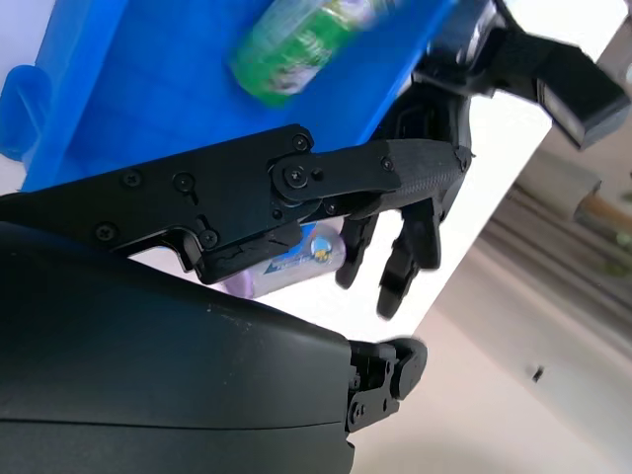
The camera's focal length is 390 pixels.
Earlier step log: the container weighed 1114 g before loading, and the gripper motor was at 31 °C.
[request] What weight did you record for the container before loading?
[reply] 1114 g
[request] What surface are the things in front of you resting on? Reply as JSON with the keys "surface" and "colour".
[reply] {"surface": "tabletop", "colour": "white"}
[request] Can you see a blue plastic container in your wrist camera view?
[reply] Yes, there is a blue plastic container at the top of the view.
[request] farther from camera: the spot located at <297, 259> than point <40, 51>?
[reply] yes
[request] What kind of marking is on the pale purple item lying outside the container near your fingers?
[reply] It has a printed label with blue on it.
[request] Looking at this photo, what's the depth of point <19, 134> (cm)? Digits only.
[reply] 17.1
